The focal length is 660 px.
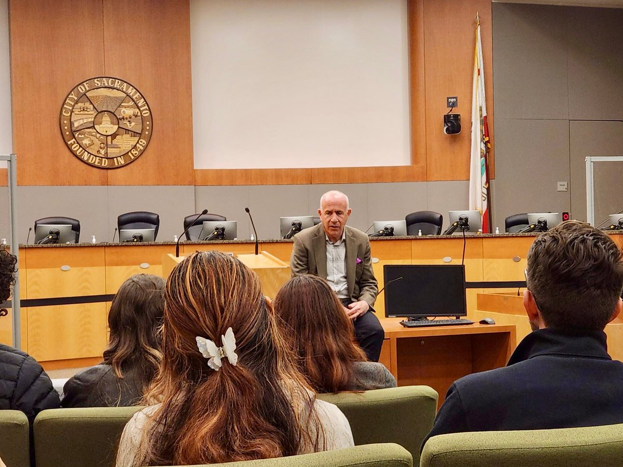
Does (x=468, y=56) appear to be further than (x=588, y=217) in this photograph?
Yes

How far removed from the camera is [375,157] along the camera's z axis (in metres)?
9.69

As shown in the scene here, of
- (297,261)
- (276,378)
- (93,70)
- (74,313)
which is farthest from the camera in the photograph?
(93,70)

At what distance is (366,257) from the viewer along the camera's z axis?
14.2 feet

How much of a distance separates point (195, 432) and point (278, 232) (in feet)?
26.7

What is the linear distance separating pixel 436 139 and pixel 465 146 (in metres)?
0.44

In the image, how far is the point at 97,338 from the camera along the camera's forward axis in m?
5.91

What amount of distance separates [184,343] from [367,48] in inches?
356

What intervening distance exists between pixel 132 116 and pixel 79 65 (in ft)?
3.05

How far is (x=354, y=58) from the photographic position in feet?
31.6

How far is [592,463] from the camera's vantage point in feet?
3.38

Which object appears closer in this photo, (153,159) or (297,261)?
(297,261)

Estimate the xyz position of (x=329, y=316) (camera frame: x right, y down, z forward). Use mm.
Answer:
(59, 264, 2117)

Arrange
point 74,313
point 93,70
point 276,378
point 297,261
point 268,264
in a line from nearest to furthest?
point 276,378 < point 268,264 < point 297,261 < point 74,313 < point 93,70

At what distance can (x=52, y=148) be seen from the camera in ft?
28.1

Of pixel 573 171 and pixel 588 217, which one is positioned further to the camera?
pixel 573 171

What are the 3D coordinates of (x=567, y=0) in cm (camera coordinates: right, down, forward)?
(374, -340, 966)

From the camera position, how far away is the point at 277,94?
948 centimetres

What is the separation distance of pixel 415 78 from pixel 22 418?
8671 millimetres

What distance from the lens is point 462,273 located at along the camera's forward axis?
13.6 feet

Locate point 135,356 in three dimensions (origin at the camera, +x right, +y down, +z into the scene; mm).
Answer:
(-537, 376, 2018)

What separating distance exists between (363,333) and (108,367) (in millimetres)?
1982

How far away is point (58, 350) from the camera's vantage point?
18.9 feet
